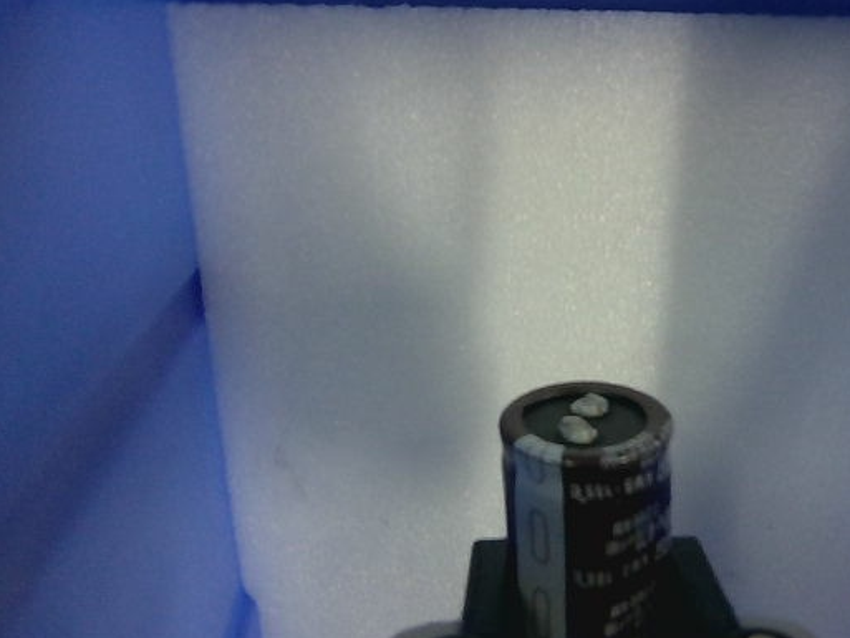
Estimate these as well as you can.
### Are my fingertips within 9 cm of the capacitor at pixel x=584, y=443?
Yes

